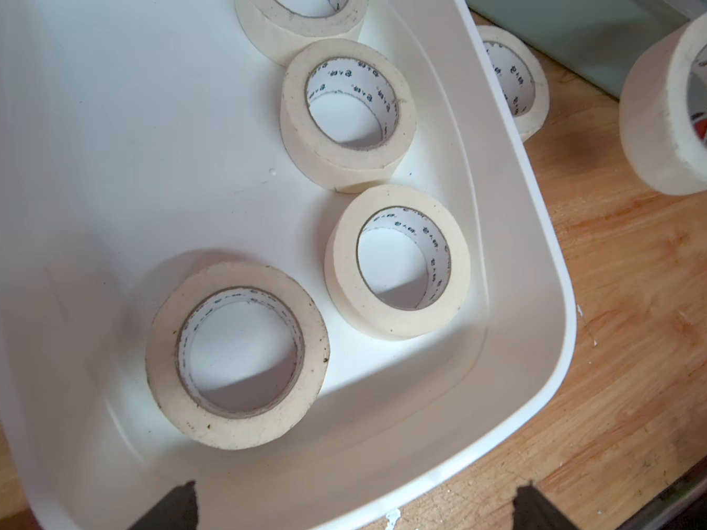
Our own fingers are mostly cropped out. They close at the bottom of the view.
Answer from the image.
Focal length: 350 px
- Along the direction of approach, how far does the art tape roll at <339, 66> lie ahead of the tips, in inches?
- It's 11.4 in.
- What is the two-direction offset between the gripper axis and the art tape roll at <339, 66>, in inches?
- You'd move 0.3 in left and 4.8 in up.
